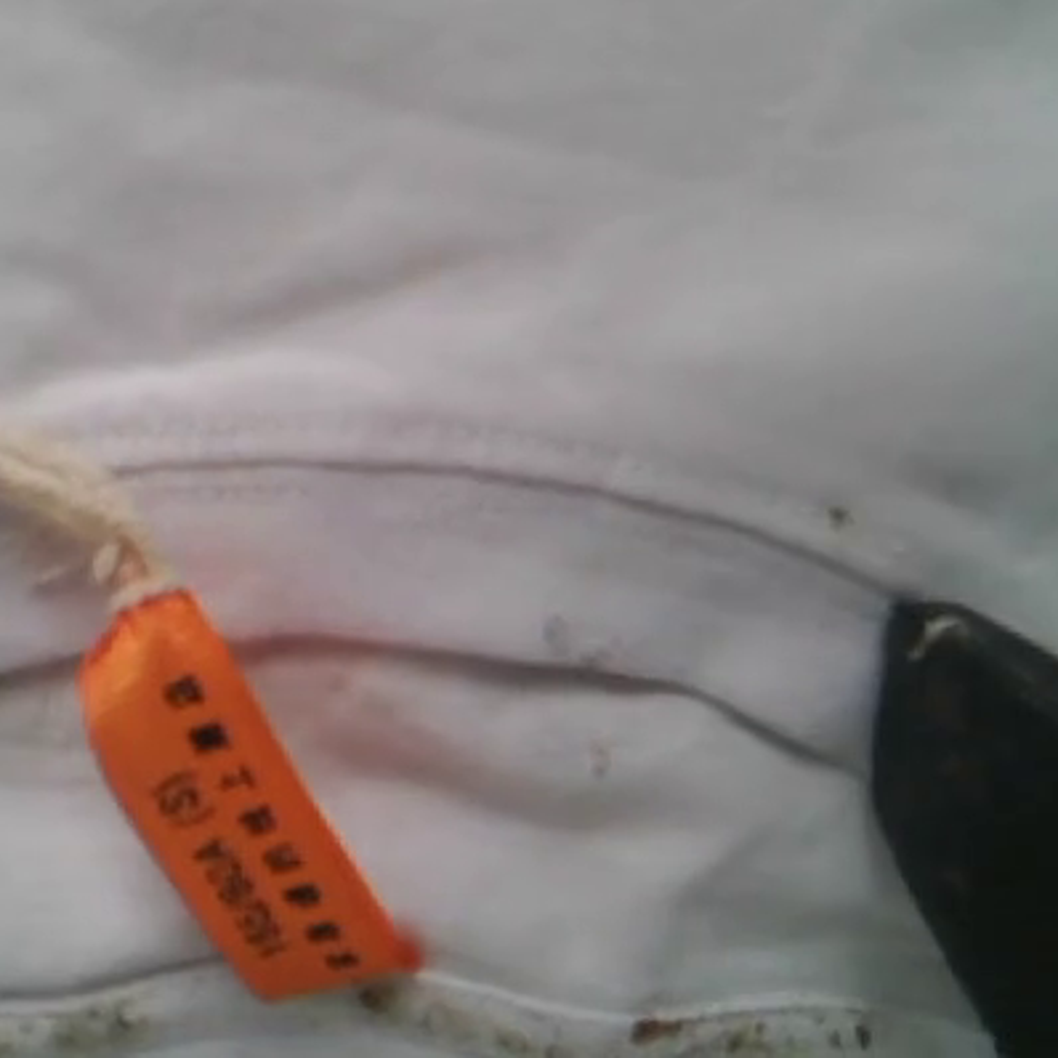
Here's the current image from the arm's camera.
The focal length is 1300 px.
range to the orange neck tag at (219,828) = 4 in
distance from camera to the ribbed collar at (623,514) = 5 in
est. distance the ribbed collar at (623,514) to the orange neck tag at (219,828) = 2 in
